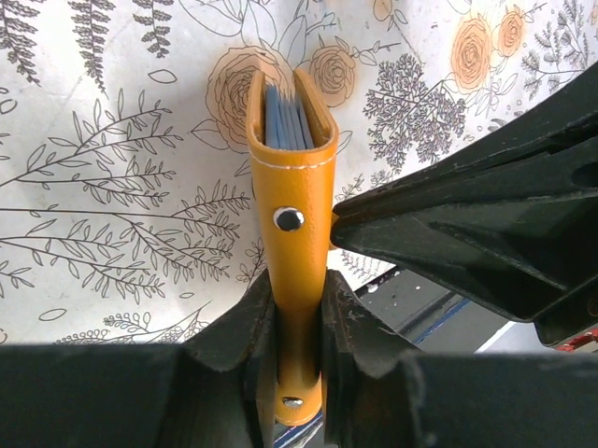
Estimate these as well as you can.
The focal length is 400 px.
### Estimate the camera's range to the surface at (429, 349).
~28.4 cm

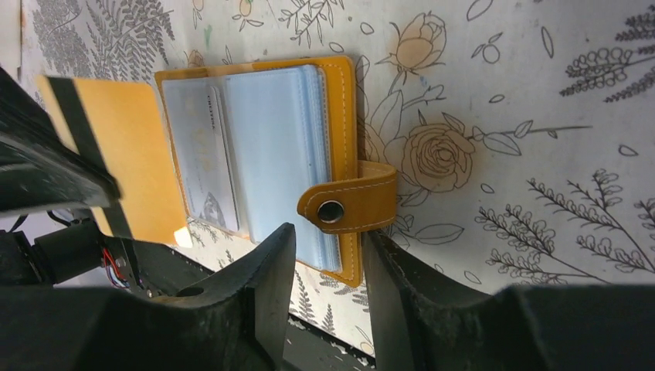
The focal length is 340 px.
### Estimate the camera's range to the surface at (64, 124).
~14.5 cm

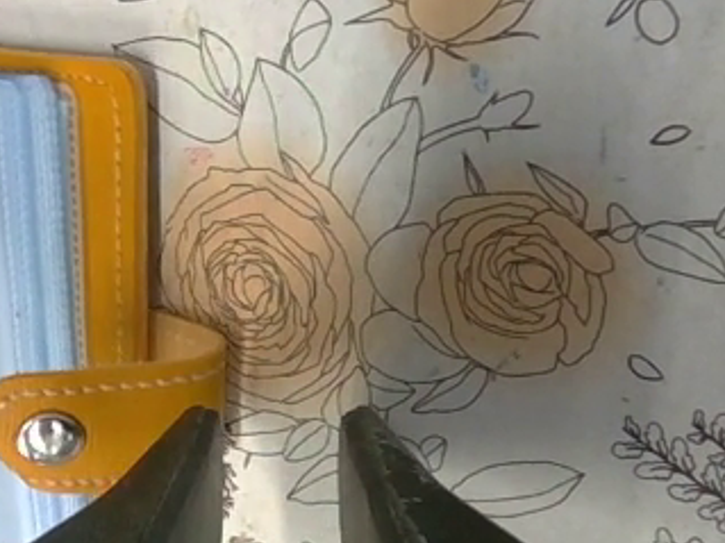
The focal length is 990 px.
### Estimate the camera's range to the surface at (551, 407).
~13.6 cm

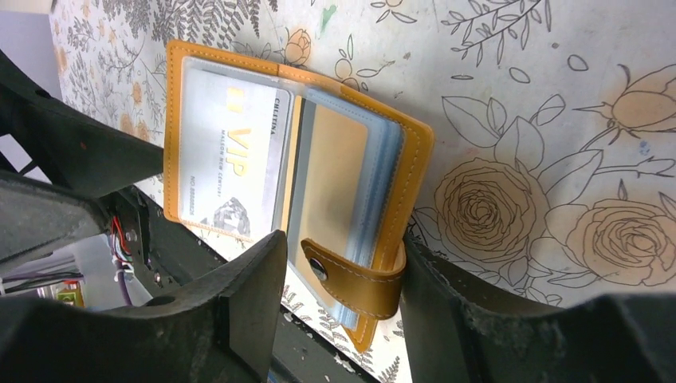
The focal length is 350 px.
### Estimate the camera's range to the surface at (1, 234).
~13.6 cm

